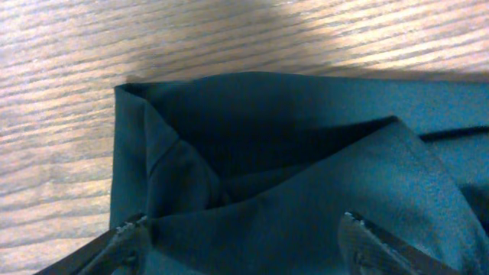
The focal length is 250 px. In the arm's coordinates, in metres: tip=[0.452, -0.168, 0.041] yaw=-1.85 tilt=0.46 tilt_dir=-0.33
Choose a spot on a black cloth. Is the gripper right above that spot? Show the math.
Black cloth: pixel (257, 152)
Going straight down, the gripper lands at: (243, 215)
Gap right in the image ~ 0.008 m
Gap up in the image ~ 0.025 m
Image right, in the arm's axes = (cos(yaw), sin(yaw)) = (cos(-1.85), sin(-1.85)) = (-0.276, -0.961)
Image up, in the arm's axes = (-sin(yaw), cos(yaw)) = (0.961, -0.276)
Move = gap right * image right + gap up * image up = 0.008 * (-0.276, -0.961) + 0.025 * (0.961, -0.276) = (0.022, -0.015) m
Target = tip + move = (0.452, -0.168) + (0.022, -0.015) = (0.474, -0.183) m
Length of the move = sqrt(0.022**2 + (-0.015)**2) = 0.027 m
Lined up (within 0.02 m)? 0.027 >= 0.02, so no
